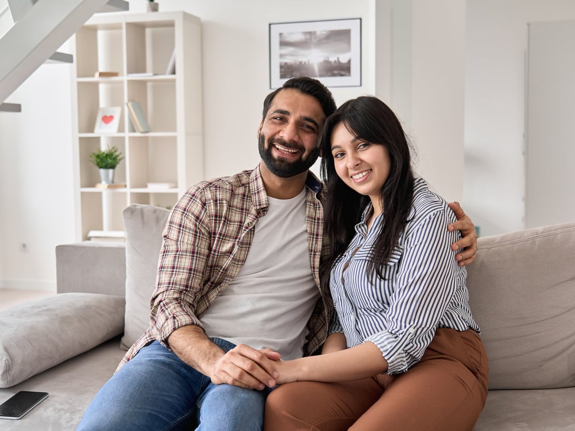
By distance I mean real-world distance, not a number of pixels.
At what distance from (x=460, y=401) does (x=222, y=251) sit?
74 cm

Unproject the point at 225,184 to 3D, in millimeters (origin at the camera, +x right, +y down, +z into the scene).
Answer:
(-180, -92, 1780)

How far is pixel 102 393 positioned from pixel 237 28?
142 inches

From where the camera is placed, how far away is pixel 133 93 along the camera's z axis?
447cm

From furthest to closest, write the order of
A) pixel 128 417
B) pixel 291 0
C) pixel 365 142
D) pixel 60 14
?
pixel 291 0
pixel 60 14
pixel 365 142
pixel 128 417

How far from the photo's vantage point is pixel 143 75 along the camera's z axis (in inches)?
171

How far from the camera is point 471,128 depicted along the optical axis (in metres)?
5.19

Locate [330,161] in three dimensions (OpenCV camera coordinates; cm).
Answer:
(12, -15, 170)

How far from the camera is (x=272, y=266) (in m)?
1.72

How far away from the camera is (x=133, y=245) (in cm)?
196

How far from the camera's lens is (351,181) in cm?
159

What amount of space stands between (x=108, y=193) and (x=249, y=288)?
3437 mm

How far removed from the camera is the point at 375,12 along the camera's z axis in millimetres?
3108

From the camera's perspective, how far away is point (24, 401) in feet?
5.22

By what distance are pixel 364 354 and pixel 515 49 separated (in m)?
4.37

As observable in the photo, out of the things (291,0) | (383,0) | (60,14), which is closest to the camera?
(60,14)

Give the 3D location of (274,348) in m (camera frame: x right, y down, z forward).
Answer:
(-0.03, 0.35, 1.62)

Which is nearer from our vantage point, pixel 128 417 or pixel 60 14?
pixel 128 417

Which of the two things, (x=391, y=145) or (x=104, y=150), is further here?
(x=104, y=150)

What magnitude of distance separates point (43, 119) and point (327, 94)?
3812mm

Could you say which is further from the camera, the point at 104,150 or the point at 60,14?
the point at 104,150

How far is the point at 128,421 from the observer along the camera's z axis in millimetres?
1298

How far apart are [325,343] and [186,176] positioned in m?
2.89
